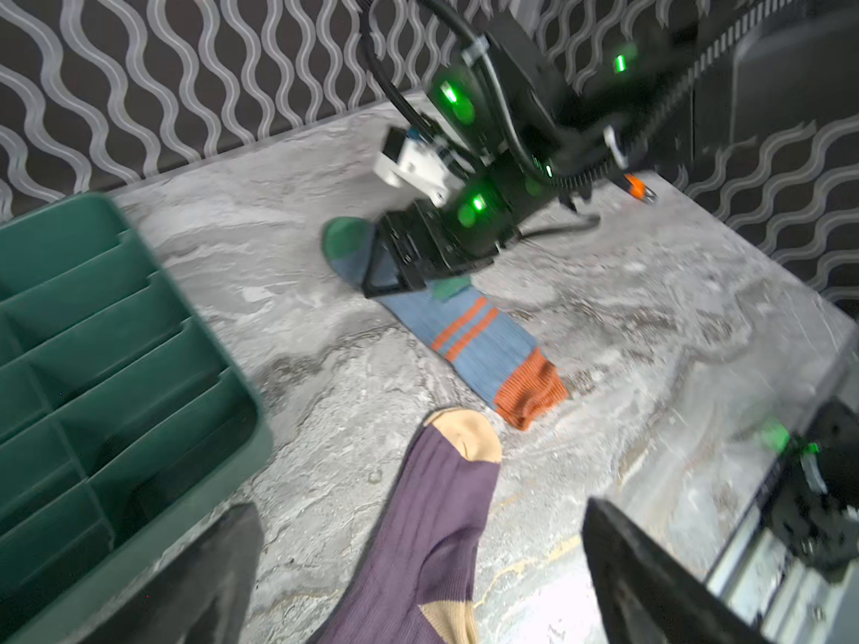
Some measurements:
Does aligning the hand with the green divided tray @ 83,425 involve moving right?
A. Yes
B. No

B

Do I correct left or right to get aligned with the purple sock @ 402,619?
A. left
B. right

A

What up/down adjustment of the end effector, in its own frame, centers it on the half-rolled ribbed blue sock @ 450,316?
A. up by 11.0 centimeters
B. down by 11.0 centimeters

B

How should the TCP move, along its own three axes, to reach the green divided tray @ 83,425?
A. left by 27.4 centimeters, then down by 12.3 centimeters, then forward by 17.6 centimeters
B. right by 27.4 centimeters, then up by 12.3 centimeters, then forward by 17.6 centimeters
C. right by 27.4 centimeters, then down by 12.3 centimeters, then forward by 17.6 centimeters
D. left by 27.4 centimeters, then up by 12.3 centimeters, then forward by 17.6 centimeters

A

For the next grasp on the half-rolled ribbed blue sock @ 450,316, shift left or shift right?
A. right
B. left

A

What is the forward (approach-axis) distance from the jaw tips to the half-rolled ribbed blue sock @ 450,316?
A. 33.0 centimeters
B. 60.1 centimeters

A

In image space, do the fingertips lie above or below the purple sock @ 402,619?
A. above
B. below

A

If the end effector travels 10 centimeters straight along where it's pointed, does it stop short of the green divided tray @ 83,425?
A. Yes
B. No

A

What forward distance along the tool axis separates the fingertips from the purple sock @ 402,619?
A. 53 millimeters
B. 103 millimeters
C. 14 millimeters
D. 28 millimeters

B

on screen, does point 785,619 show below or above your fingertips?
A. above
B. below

B

